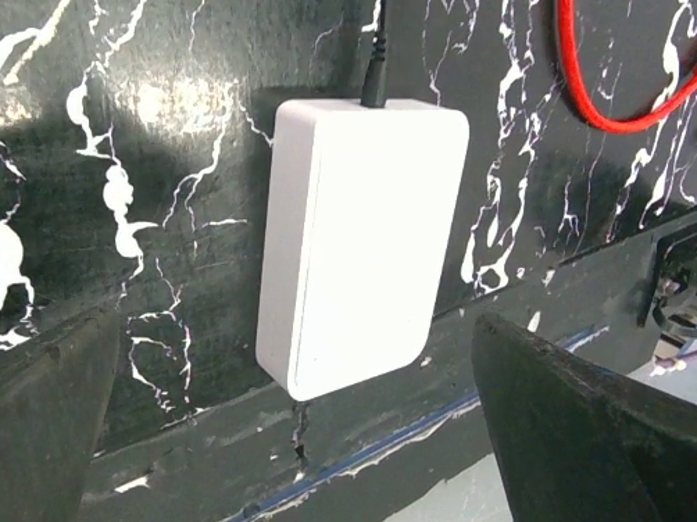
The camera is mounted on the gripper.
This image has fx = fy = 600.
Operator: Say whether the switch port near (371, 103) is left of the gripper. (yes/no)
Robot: No
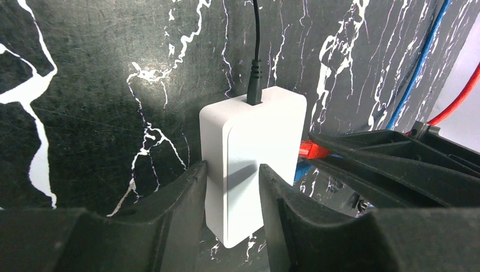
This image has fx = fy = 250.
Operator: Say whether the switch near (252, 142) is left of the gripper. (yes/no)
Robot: No
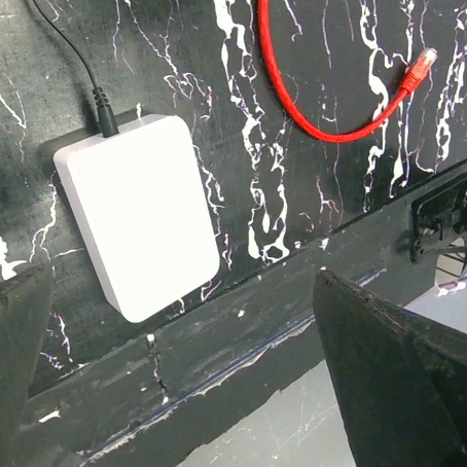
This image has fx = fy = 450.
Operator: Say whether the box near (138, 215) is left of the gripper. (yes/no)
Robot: Yes
